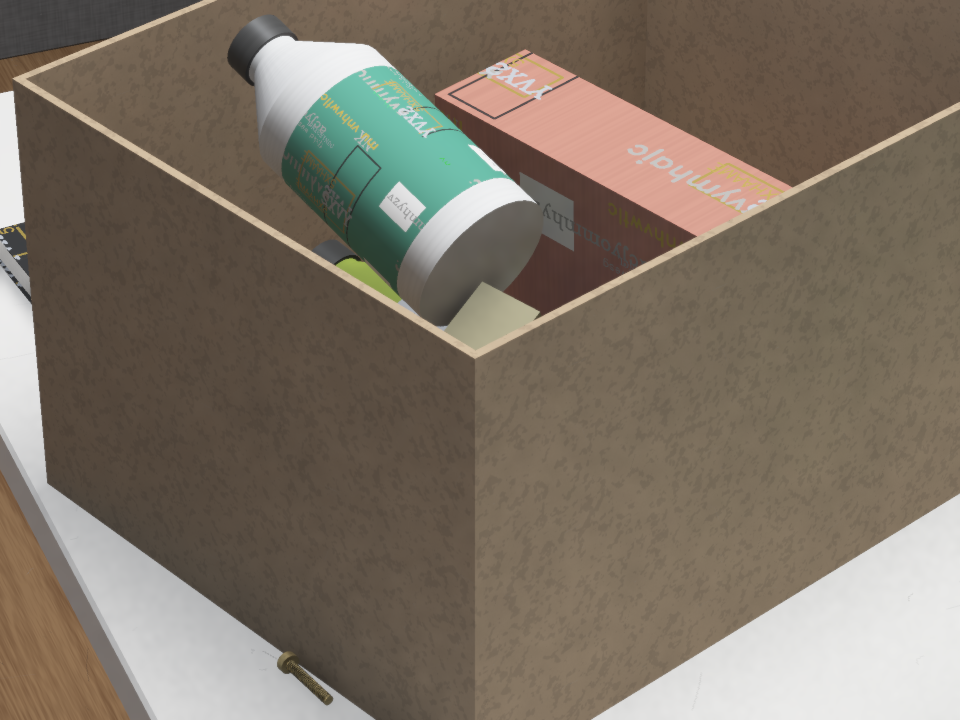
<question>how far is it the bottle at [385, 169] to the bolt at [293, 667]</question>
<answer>about 23 cm</answer>
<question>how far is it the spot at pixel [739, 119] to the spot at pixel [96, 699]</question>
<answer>about 127 cm</answer>
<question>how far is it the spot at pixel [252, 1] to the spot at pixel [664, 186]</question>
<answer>about 21 cm</answer>
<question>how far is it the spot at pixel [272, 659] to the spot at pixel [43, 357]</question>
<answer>about 18 cm</answer>
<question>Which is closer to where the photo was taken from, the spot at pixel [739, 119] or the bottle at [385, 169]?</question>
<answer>the bottle at [385, 169]</answer>
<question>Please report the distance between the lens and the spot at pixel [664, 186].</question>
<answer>about 153 cm</answer>
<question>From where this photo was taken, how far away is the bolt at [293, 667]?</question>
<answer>about 149 cm</answer>
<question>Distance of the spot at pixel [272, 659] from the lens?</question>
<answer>about 150 cm</answer>
